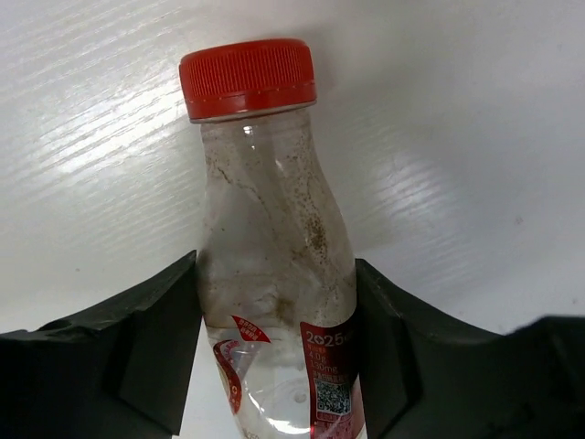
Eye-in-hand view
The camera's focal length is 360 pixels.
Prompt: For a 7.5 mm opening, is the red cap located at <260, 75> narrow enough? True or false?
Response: false

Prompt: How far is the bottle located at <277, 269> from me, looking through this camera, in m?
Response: 0.108 m

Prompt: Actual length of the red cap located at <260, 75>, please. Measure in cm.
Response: 3.9 cm

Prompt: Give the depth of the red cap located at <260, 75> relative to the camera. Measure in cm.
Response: 9.7 cm

